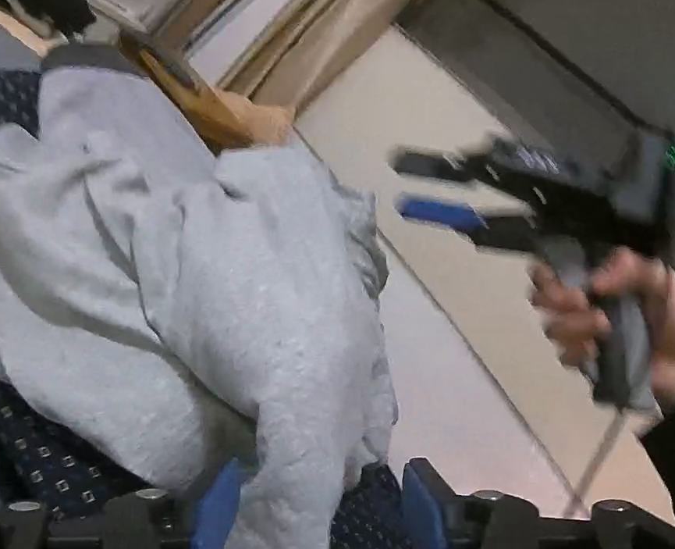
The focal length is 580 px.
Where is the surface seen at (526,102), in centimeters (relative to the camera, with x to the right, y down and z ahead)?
(47.2, -43.7, 137.8)

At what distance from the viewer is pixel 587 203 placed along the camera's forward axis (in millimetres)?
352

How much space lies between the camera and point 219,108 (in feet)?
4.17

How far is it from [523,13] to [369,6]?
0.41 m

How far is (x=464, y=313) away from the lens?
135.6 cm

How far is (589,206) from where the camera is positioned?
0.35 metres

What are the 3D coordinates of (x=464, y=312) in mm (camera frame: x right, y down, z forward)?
(299, 87, 1356)

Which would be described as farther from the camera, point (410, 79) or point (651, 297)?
point (410, 79)

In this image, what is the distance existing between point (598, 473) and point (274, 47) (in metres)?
1.38

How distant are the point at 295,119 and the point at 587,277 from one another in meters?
1.27

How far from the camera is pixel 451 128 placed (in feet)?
4.65

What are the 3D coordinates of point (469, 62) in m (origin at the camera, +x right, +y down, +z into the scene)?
(0.346, -0.563, 1.449)

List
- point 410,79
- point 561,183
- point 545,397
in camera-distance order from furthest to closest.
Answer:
point 410,79 → point 545,397 → point 561,183

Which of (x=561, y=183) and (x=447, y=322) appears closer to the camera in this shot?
(x=561, y=183)

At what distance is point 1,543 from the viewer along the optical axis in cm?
7.9

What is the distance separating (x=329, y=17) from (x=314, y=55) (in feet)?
0.39

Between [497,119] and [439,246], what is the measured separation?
0.35 meters

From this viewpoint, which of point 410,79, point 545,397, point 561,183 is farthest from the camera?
point 410,79

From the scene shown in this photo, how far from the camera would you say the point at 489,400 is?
4.288ft

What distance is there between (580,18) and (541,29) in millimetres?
111

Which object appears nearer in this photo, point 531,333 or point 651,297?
point 651,297

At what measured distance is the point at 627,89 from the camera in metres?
1.27

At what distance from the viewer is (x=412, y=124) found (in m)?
1.46
